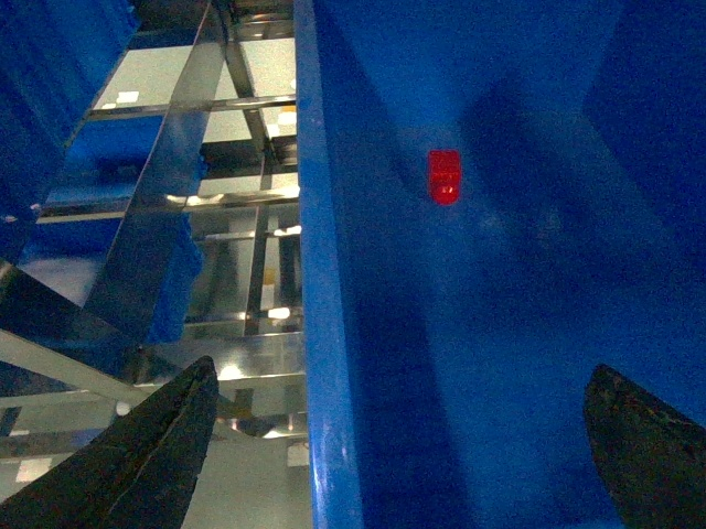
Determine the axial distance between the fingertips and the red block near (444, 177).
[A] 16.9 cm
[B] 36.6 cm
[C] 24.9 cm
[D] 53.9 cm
B
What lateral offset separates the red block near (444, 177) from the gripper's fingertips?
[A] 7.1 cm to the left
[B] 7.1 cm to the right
B
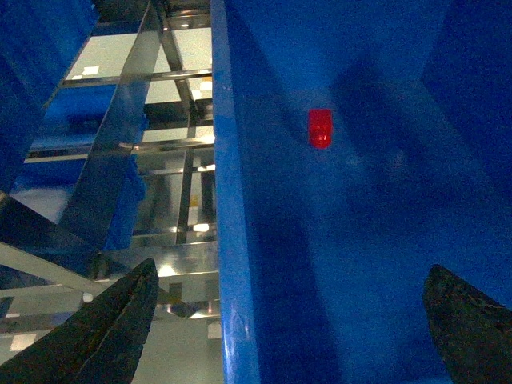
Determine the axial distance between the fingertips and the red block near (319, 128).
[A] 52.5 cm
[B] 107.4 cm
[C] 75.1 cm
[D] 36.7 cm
D
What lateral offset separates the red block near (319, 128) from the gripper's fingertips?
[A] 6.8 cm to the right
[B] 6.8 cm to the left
A
